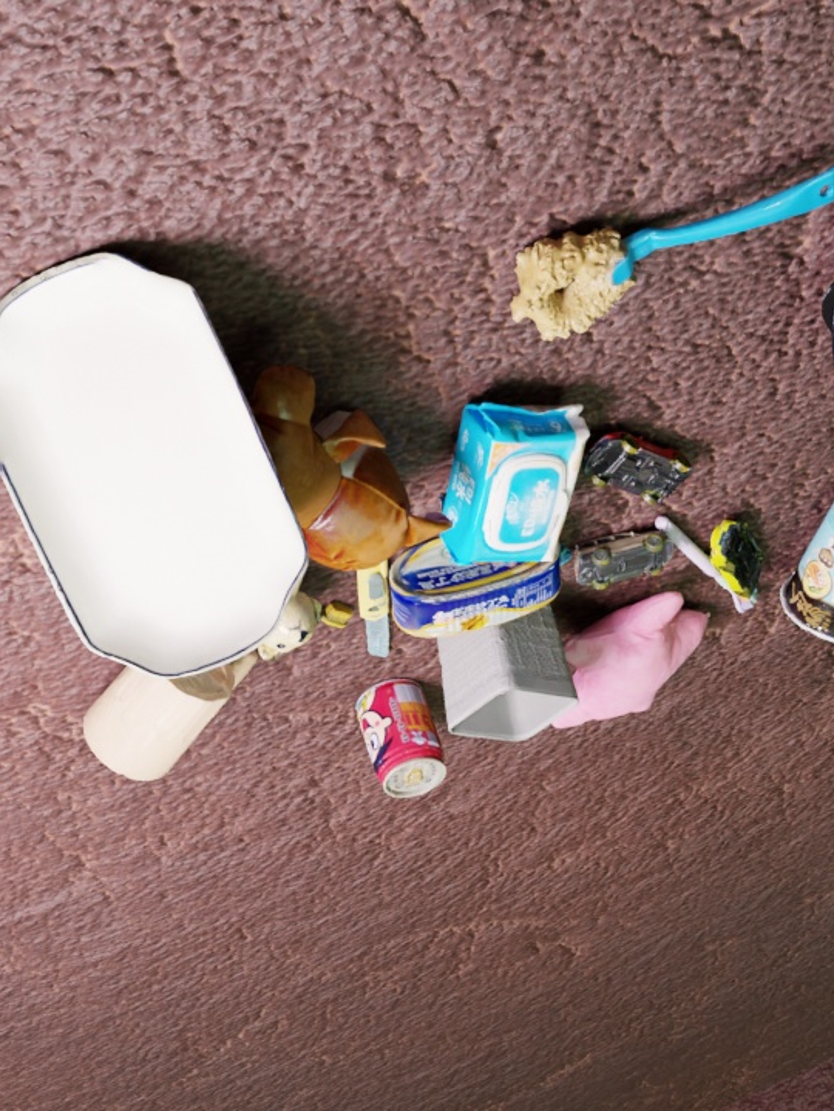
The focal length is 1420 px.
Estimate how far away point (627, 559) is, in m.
1.246
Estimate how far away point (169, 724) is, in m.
1.140
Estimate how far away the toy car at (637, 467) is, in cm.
117.7
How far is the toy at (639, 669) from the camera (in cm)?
137.2
